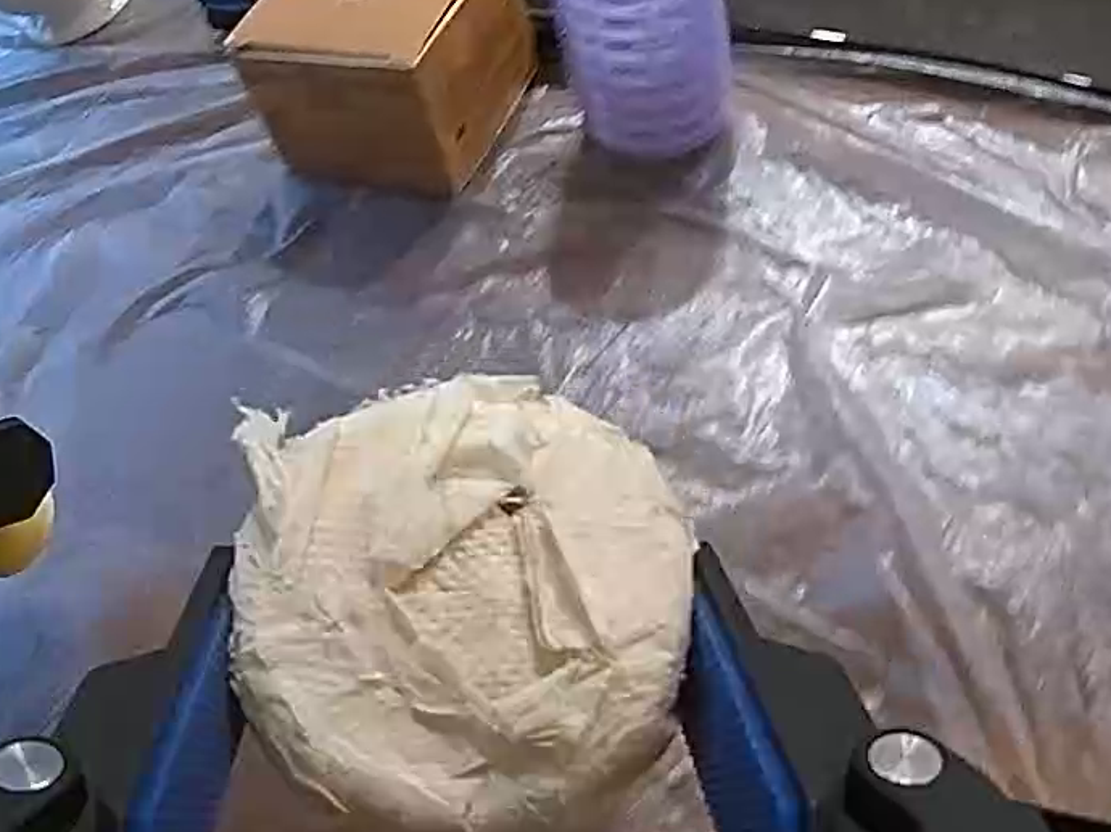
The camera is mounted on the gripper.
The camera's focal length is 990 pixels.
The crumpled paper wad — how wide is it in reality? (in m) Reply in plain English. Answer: 0.049 m or so.
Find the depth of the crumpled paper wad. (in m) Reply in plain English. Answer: I'd say 0.100 m.
